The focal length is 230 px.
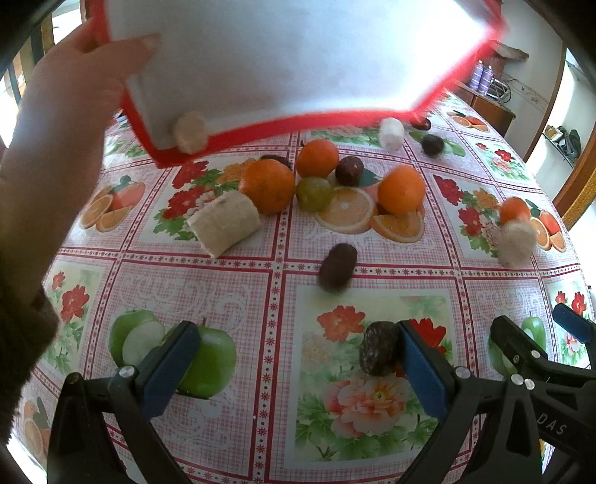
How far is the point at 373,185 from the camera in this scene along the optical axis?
171 millimetres

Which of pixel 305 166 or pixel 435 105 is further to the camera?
pixel 435 105

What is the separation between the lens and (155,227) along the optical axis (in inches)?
5.87

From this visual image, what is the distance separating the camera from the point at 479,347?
0.100 metres

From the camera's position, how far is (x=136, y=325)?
110 mm

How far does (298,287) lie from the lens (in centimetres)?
12.5

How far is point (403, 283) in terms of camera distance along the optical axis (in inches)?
4.97

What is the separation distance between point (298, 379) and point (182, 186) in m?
0.170

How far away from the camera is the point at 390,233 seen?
0.145 meters

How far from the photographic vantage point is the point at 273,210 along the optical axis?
141 millimetres

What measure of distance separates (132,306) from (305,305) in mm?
109

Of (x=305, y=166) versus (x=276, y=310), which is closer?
(x=276, y=310)

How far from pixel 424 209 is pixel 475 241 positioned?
2.09 inches

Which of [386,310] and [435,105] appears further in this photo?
[435,105]

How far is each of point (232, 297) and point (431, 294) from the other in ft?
0.388

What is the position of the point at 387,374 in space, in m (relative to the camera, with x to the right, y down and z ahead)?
(0.046, 0.059, 0.096)

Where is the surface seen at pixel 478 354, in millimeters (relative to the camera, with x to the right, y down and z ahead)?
(115, 61, 98)

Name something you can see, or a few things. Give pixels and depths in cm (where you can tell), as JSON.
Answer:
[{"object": "tablecloth", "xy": [276, 283], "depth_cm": 12.7}, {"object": "red-rimmed tray", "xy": [283, 123]}, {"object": "dark date", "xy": [378, 352], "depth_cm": 9.1}]
